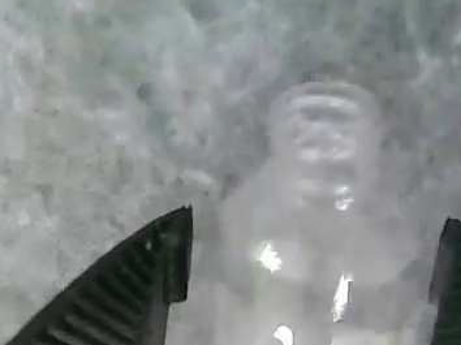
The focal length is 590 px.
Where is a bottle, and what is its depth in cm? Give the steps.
Position in the image: (321, 301)
Endpoints: (222, 264), (413, 264)
Size in the image = 413 − 222 = 191 px
Actual size ≈ 4.4 cm
Distance = focal length × actual size ÷ size in the image = 590 × 4.4 ÷ 191 = 13.6 cm
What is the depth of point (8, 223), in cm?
14.9
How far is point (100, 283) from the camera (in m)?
0.106
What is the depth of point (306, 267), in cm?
13.4
